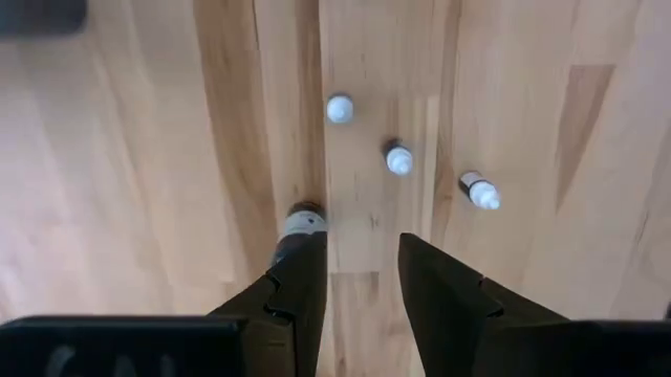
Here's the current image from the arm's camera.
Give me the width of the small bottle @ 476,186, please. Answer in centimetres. 1.9
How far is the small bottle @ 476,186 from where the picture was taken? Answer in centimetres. 25.2
